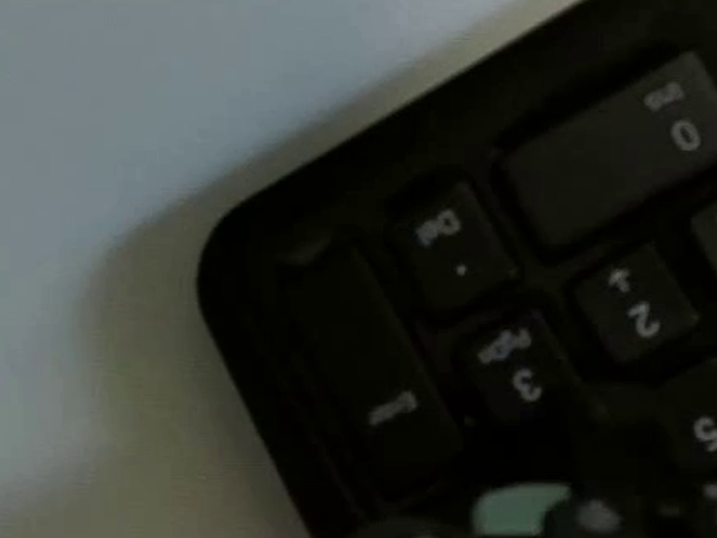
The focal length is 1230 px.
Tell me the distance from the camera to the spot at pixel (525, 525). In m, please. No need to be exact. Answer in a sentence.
The spot at pixel (525, 525) sits about 0.14 meters away.
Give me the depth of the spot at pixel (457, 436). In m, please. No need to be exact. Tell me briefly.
About 0.18 meters.
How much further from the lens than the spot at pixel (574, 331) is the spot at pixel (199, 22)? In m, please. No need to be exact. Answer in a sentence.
The spot at pixel (199, 22) is farther by 0.03 meters.
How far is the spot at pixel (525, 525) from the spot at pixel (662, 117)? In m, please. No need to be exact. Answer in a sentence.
It's about 0.07 meters.
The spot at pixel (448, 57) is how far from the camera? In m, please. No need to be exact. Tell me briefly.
Somewhere near 0.20 meters.
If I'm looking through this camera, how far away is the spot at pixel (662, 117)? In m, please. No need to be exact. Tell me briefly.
Approximately 0.18 meters.
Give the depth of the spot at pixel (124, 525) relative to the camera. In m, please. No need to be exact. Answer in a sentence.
I'd say 0.20 meters.
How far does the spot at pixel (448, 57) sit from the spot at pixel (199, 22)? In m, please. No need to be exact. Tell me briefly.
Best guess: 0.04 meters.
